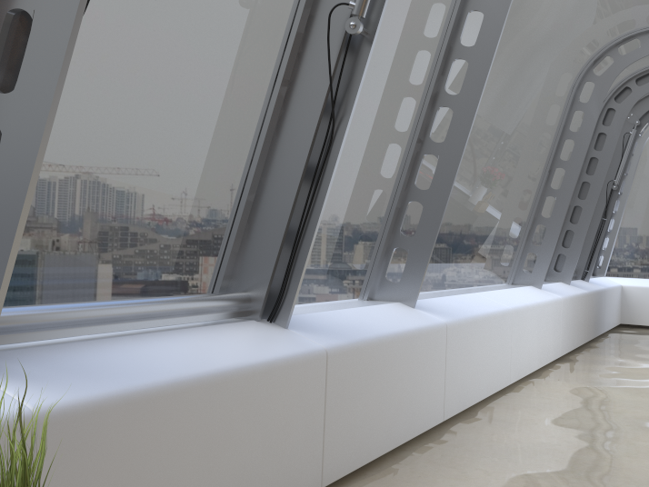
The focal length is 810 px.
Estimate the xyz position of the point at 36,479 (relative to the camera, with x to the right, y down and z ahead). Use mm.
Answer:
(-306, 251, 885)

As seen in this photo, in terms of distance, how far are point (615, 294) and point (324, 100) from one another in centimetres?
913

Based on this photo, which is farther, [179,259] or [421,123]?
[421,123]

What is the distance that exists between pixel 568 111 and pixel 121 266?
19.5ft

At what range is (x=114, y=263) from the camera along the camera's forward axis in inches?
114

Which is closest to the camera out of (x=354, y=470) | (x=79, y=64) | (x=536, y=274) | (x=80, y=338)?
(x=79, y=64)

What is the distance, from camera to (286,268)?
11.3 feet

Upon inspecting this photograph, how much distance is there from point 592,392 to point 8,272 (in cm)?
518

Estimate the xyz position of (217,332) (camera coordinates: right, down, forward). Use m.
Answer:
(-0.40, 0.34, 3.10)

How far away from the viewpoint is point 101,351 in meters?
2.53

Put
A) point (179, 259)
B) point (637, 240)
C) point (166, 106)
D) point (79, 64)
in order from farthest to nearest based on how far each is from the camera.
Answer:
1. point (637, 240)
2. point (179, 259)
3. point (166, 106)
4. point (79, 64)

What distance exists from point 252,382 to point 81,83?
1.16 meters

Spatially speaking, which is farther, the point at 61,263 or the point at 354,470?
the point at 354,470

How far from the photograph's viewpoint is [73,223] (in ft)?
8.69

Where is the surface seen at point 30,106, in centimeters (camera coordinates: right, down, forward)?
(-73, -34, 203)

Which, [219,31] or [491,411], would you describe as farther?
[491,411]

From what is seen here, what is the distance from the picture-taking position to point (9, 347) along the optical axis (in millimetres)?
2372

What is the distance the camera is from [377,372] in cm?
385

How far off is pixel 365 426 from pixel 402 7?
2.11m

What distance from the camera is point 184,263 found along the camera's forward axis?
3243 mm

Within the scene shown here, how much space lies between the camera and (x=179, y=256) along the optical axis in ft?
10.5

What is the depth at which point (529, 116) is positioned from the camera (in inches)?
266

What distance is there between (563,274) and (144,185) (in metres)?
7.30
